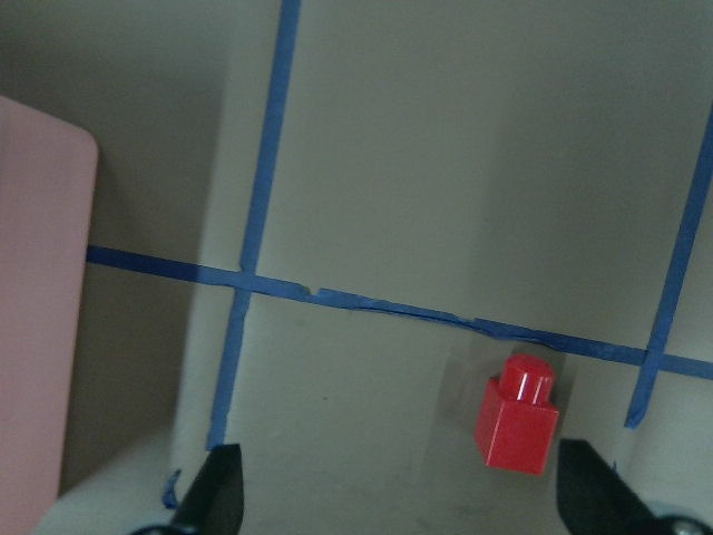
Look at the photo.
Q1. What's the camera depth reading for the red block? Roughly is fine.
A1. about 11 inches

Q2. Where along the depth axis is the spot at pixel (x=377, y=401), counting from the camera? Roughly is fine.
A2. about 12 inches

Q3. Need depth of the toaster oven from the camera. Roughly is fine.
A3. not in this picture

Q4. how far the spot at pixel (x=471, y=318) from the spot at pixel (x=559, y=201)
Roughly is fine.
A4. about 3 inches

